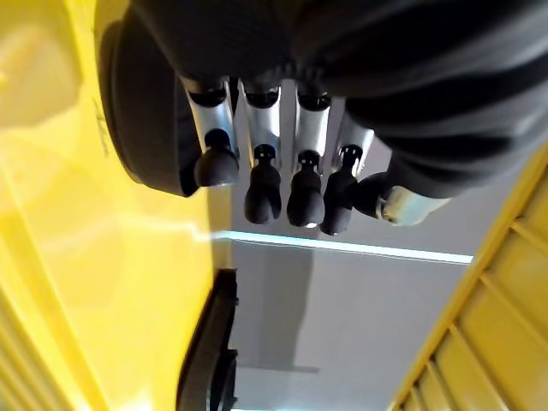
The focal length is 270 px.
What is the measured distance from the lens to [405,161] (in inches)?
3.03

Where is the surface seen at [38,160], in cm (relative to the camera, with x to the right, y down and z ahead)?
(-11.8, -2.9, 13.1)

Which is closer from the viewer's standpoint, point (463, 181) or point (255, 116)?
point (463, 181)

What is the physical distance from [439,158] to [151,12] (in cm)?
7.6

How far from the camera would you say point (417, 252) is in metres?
0.990

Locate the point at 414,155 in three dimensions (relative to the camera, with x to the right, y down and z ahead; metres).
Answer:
(0.034, -0.016, 0.068)

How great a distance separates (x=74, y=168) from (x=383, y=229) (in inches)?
36.80

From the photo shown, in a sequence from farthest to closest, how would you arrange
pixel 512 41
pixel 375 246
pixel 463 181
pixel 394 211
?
pixel 375 246 > pixel 394 211 > pixel 463 181 > pixel 512 41

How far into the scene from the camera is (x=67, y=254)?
0.156 m

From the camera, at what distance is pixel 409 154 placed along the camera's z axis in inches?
2.71

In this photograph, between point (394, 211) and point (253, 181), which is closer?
point (394, 211)

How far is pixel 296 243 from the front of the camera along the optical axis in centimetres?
98.5

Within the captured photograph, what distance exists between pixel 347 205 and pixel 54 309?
0.172m

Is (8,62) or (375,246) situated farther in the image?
(375,246)

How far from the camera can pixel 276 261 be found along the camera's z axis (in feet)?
3.400

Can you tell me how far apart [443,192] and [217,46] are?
0.074m

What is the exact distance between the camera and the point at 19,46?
11.2 centimetres

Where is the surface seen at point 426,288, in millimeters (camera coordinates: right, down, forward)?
(586, 273, 1064)

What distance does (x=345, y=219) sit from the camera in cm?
12.9

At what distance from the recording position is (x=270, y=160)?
0.462ft

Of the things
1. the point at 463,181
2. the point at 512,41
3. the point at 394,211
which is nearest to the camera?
the point at 512,41

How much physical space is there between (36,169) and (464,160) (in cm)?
17.5

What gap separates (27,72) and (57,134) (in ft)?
0.099
